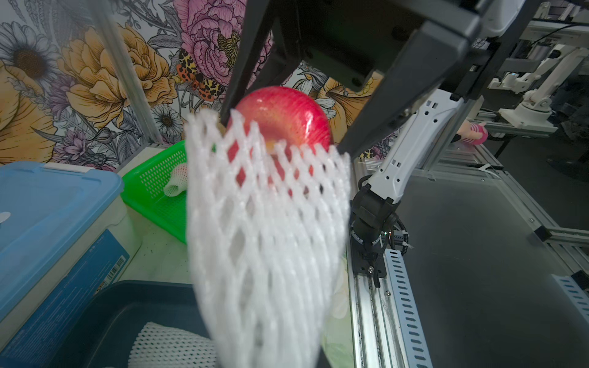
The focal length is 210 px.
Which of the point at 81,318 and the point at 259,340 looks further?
the point at 81,318

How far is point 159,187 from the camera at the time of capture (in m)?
0.57

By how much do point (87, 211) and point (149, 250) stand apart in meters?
0.18

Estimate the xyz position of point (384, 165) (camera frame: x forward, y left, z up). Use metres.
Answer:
(0.399, -0.186, 0.023)

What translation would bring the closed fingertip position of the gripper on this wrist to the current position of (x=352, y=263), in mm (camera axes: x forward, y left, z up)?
(370, -144, -131)

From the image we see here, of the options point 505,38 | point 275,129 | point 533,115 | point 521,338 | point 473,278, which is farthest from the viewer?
point 533,115

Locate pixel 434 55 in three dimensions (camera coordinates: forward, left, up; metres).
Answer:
(0.085, -0.060, 0.047)

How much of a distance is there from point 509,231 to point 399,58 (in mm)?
726

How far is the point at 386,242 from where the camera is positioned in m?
0.46

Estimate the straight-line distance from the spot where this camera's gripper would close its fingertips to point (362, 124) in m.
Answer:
0.08

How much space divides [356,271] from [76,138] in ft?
2.60

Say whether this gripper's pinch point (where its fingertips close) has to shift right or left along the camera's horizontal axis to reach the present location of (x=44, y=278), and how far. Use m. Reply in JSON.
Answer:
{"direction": "left", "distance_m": 0.330}

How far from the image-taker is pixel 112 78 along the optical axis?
0.65m

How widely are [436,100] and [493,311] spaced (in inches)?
15.99

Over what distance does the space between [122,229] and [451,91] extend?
0.63m

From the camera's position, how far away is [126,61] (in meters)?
0.65

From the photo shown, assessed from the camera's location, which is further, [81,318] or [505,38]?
[81,318]

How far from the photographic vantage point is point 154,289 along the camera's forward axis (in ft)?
1.22

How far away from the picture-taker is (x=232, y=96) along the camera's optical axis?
4.71 inches

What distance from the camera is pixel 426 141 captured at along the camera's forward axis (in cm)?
35.6

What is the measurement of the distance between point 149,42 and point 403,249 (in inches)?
34.84

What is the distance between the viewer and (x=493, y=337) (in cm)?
37.6

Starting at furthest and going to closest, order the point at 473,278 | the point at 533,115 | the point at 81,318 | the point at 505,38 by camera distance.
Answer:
the point at 533,115 > the point at 473,278 > the point at 81,318 > the point at 505,38

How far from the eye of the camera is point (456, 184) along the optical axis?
2.186ft

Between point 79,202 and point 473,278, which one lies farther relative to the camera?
point 473,278

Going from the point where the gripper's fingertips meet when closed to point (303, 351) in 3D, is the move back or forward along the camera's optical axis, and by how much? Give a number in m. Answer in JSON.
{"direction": "back", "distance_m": 0.036}

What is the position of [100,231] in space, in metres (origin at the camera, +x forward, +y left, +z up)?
(0.360, 0.327, -0.088)
